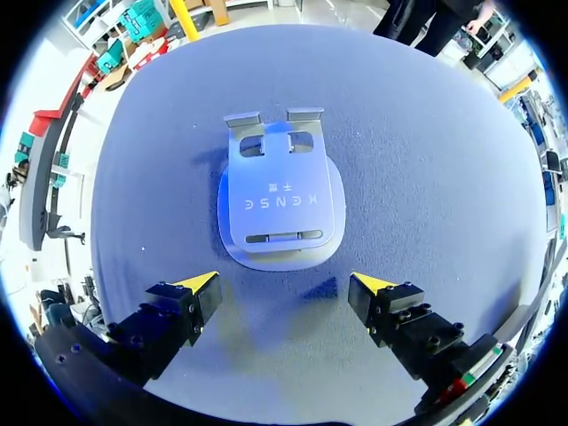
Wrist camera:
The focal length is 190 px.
Input: Before I do anything, I need to know how wide the silver metal phone stand is. I need it in inches. Tell me briefly.
Output: About 3.3 in, judging by the image.
Input: Say the depth of the silver metal phone stand. I need it in inches. Tell me briefly.
Output: 4.0 in, roughly.
